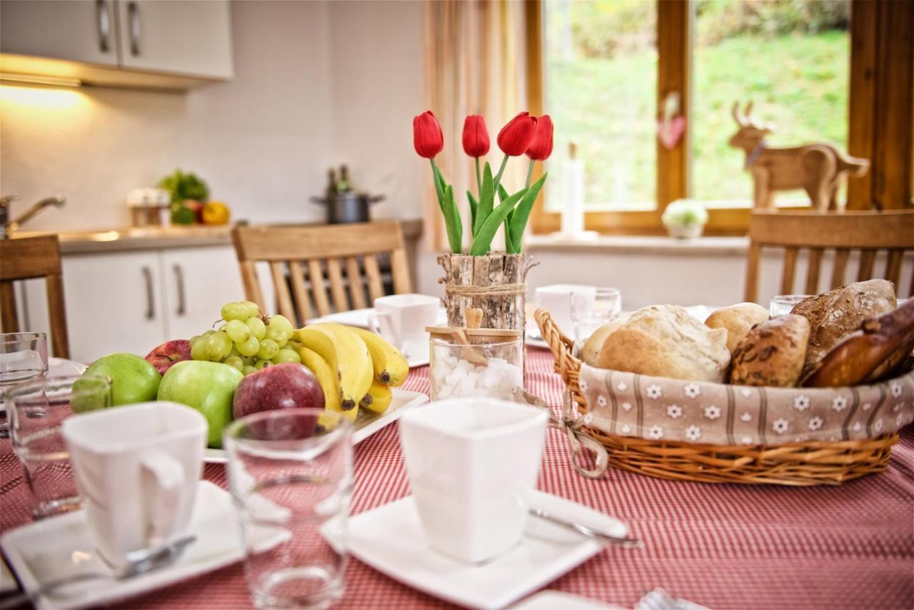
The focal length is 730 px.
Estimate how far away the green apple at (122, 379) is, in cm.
75.4
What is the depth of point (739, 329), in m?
0.790
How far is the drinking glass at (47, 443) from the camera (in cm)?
62.6
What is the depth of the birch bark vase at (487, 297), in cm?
97.7
